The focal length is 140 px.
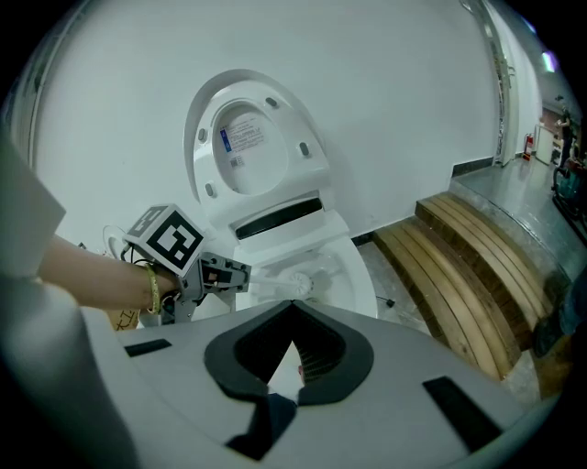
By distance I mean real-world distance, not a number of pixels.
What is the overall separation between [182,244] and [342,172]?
65.3 centimetres

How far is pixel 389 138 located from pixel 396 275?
70.5 centimetres

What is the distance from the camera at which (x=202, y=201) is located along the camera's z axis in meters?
0.371

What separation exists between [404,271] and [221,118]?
3.271ft

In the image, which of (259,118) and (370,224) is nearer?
(259,118)

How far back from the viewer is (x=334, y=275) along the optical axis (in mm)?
468

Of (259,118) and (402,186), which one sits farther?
(402,186)

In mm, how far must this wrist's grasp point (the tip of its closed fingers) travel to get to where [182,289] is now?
125

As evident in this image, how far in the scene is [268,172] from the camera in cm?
43.1

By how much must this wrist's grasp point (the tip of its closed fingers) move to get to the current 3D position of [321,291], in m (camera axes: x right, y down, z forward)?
(0.117, 0.170, 0.399)

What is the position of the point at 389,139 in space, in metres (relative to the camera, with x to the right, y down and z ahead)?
(0.454, -0.448, 0.497)

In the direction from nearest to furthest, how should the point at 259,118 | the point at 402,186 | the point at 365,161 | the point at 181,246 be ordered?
the point at 181,246, the point at 259,118, the point at 365,161, the point at 402,186

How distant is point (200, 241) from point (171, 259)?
43 millimetres

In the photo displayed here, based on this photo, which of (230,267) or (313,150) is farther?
(313,150)

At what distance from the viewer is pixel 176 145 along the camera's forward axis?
16.49 inches

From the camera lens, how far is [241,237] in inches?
17.51

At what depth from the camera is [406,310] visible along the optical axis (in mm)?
496

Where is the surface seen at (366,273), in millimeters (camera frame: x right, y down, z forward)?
(188, 101, 323)

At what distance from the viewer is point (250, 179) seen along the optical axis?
17.27 inches

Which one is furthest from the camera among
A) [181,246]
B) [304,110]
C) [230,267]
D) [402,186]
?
[402,186]

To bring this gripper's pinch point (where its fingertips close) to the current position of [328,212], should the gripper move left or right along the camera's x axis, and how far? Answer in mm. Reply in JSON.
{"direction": "right", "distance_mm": 126}

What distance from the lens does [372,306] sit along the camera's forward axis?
259 mm

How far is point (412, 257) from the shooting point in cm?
58.6

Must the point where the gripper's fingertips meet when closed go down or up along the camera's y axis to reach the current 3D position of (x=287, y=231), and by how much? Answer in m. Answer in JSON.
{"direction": "up", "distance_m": 0.063}

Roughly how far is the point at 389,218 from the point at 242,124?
36.10 inches

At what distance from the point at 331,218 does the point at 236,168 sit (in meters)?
0.366

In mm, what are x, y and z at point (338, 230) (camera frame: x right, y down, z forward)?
(149, -13, 436)
